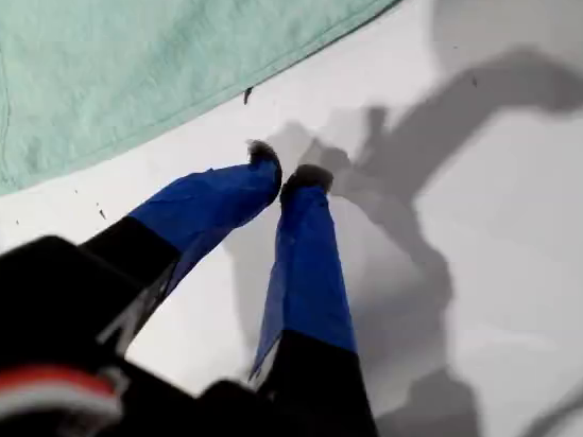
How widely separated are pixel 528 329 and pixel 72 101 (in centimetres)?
20.4

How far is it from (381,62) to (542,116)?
51 mm

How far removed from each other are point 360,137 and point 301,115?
0.078ft

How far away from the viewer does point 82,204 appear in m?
0.246

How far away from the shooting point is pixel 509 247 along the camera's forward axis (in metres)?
0.167

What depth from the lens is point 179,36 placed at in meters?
0.200

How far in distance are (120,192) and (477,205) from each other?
0.151 metres

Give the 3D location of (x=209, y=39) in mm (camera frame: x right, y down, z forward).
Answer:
(-30, -66, 195)

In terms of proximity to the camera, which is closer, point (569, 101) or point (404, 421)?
point (569, 101)

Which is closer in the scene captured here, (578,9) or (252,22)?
(578,9)

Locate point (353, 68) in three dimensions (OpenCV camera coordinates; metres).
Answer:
(0.021, -0.050, 0.176)

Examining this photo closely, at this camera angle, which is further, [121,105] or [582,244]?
[121,105]

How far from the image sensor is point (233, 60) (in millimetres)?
192

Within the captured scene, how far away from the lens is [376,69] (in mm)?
173

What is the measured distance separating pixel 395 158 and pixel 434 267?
1.57 inches

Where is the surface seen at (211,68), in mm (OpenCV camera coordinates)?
(-30, -57, 197)

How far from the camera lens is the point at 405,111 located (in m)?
0.171

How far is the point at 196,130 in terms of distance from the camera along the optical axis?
0.209m

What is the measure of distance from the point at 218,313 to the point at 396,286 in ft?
0.269

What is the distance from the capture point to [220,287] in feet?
0.730

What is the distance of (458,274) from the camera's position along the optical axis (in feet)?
0.577
